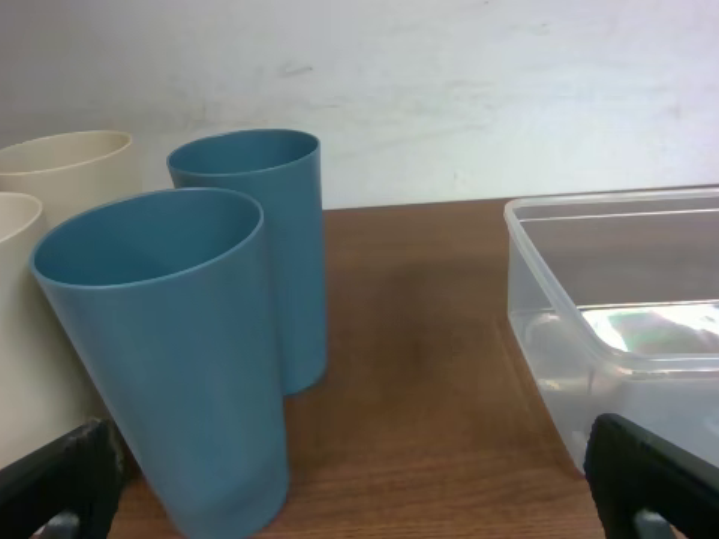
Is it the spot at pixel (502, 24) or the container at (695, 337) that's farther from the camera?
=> spot at pixel (502, 24)
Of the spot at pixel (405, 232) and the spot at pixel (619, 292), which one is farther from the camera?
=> spot at pixel (405, 232)
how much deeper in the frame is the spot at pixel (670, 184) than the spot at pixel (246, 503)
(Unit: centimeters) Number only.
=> 39.9
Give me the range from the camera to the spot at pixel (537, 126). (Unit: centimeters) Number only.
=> 59.9
